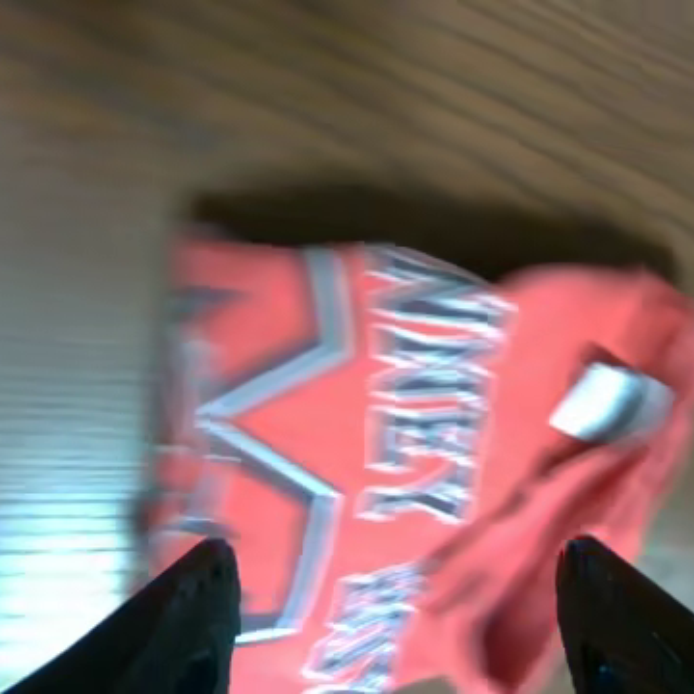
In the pointing direction, the distance still to close between the jaws and the red cloth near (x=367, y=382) is 10.2 cm.
The side-to-side move that centers the gripper on the red cloth is 1.0 cm to the left.
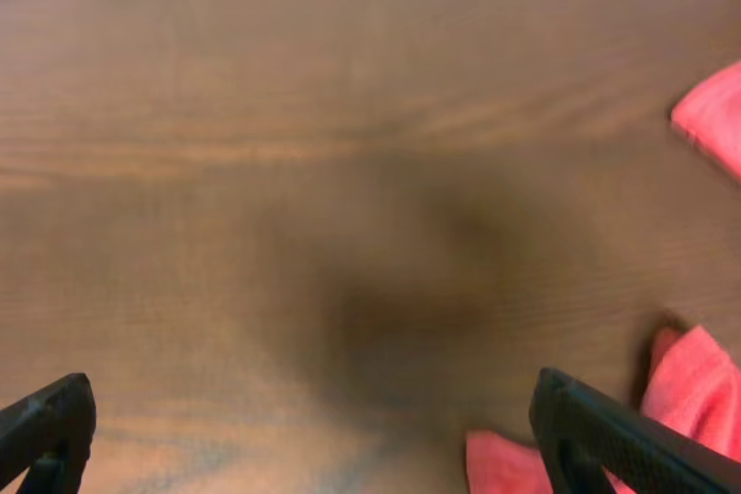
In the pointing direction, the distance still to close between the jaws and the red cloth near (x=699, y=393) is 9.6 cm.
The side-to-side move that centers the gripper on the red cloth near (x=699, y=393) is 19.1 cm to the right.
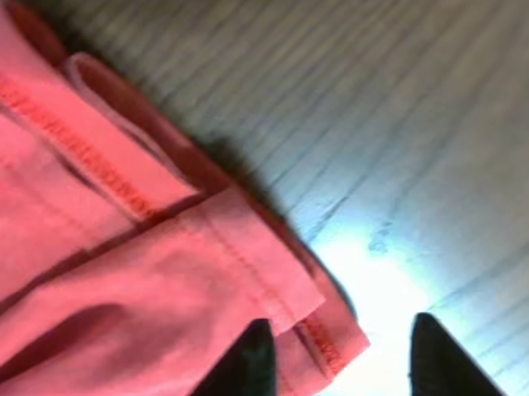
In the pointing direction, the distance still to close between the jaws and the red cloth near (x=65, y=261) is 6.4 cm.
The side-to-side move that centers the gripper on the red cloth is 8.8 cm to the left.
